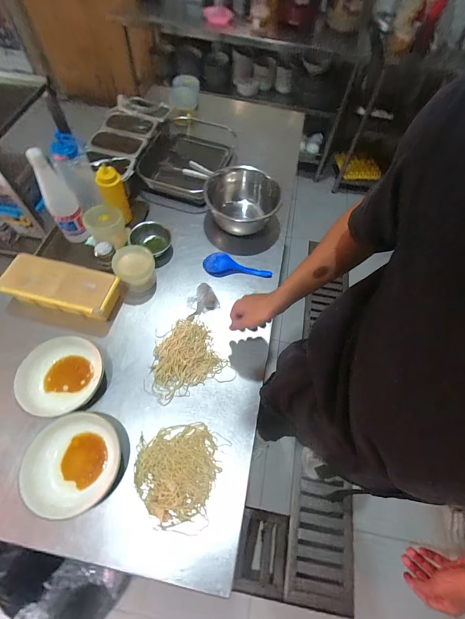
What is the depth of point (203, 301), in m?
0.704
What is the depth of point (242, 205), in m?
0.809
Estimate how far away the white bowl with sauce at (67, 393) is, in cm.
61.1
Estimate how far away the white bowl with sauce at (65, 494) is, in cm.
53.1
